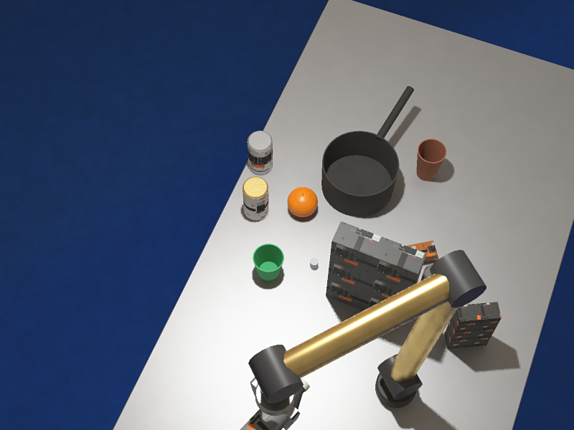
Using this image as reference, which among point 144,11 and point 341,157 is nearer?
point 341,157

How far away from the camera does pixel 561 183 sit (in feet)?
8.265

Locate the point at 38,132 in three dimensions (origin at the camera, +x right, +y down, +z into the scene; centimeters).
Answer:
(-98.5, -32.8, 368.2)

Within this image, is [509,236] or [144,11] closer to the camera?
[509,236]

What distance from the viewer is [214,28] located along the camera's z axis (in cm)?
394.3

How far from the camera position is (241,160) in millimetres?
3627

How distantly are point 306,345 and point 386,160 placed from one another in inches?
35.98

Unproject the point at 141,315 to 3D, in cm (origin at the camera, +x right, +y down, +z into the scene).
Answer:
(-51.8, 35.9, 331.1)

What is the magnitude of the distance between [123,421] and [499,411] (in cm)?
89.1

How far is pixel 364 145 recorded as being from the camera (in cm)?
250.6

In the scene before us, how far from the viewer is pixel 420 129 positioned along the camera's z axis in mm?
2599

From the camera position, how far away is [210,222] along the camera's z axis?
3.495 m

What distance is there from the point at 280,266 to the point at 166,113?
1586mm

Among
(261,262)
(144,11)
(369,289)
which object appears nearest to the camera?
(369,289)

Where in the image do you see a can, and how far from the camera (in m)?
(255, 198), 2.350 m

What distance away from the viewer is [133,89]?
3.785 meters

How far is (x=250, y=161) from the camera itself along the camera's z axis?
2.488 m

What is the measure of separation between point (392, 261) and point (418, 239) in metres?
0.391
